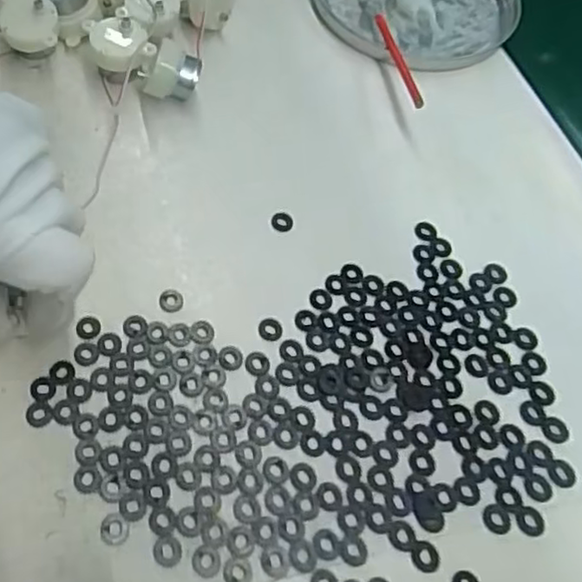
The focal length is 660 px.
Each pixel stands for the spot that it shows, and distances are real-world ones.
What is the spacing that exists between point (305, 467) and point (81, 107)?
0.213 metres

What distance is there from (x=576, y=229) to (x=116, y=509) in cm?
25.9

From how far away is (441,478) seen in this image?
0.296 meters

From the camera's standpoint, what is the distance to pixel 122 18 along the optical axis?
339 mm

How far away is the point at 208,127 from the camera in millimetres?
353

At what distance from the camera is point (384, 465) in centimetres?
29.3

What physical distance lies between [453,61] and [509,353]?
186 mm

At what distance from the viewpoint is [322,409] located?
29.8 cm

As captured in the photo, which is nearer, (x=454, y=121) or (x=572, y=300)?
(x=572, y=300)

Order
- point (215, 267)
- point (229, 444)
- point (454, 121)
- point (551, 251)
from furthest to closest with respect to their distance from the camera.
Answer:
1. point (454, 121)
2. point (551, 251)
3. point (215, 267)
4. point (229, 444)

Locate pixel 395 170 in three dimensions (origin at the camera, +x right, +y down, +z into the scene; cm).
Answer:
(5.6, -6.7, 36.7)

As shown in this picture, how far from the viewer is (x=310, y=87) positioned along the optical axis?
0.381 m

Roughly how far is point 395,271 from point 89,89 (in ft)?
0.628

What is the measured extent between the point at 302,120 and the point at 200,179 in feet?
0.238

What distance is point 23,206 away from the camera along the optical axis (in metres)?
0.224

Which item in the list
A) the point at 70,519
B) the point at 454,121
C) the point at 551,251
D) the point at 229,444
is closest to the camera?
the point at 70,519

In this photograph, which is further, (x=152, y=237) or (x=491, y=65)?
(x=491, y=65)

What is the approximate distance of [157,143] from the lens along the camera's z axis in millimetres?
341

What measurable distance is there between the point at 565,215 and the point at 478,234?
48mm

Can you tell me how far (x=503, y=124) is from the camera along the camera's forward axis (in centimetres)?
39.0

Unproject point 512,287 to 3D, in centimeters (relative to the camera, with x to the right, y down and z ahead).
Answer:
(10.3, -0.5, 34.3)

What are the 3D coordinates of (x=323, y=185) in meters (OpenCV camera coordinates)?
(0.017, -0.057, 0.351)

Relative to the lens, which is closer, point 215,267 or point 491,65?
point 215,267
